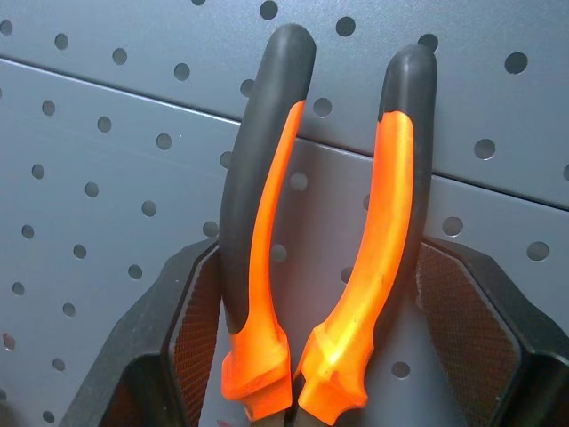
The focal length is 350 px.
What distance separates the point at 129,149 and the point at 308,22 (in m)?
0.077

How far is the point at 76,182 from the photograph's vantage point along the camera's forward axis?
0.133 metres

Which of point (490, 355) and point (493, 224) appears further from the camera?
point (493, 224)

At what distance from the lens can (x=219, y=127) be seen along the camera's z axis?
0.122 metres

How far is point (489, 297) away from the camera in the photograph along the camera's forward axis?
0.068m

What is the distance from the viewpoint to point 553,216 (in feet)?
0.348

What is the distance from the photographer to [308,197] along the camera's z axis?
0.118 meters

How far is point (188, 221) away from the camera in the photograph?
0.411 ft

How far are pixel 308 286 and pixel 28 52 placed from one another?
140mm

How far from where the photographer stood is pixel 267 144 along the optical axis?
0.082 meters

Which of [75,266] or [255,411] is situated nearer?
[255,411]

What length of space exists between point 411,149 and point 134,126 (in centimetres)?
9.7

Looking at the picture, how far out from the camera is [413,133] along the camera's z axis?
88 millimetres

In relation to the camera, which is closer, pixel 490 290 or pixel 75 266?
pixel 490 290

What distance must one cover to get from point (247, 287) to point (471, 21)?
0.104 metres

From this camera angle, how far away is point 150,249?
129 millimetres

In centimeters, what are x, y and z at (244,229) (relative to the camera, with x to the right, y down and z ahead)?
(-0.9, 0.4, 8.4)

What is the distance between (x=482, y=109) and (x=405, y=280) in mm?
60

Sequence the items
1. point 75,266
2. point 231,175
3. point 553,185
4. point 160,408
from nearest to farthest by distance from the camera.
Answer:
point 160,408 → point 231,175 → point 553,185 → point 75,266

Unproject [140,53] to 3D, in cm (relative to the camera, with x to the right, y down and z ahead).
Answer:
(-5.0, -5.8, 12.6)

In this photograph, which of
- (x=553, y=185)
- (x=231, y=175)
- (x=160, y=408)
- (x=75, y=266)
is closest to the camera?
(x=160, y=408)

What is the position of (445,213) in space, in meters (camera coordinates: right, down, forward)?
(0.053, 0.000, 0.112)

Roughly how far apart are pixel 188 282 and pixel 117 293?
0.248 feet
